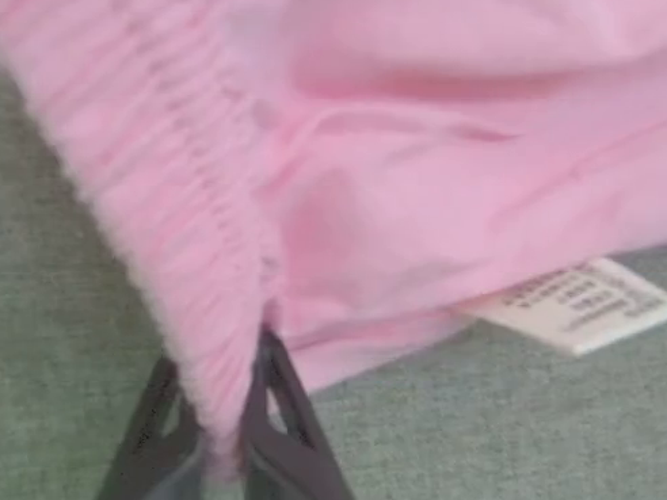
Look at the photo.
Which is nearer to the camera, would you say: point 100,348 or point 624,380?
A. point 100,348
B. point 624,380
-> A.
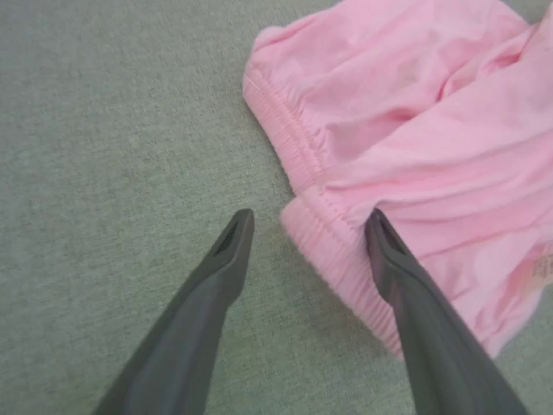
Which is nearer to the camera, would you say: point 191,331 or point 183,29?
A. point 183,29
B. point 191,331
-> B.
